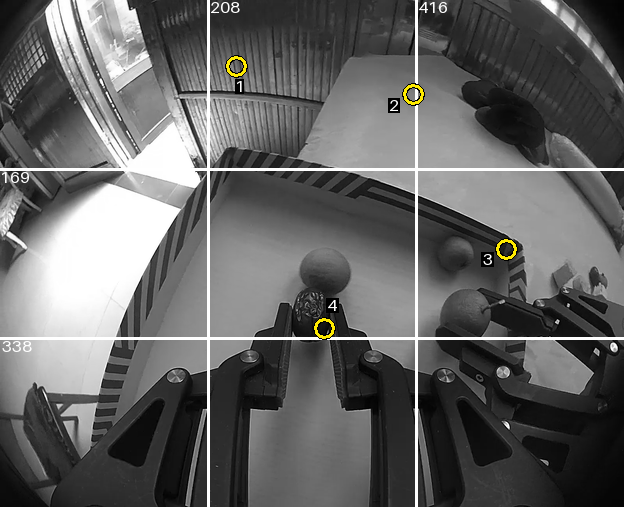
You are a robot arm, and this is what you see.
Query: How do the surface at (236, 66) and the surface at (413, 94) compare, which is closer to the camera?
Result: The surface at (413, 94).
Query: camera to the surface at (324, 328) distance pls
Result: 11.2 centimeters.
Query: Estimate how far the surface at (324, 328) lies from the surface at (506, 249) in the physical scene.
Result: 14.3 centimeters.
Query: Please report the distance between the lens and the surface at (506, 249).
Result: 13.1 centimeters.
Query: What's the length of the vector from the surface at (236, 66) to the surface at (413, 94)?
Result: 54.4 centimeters.
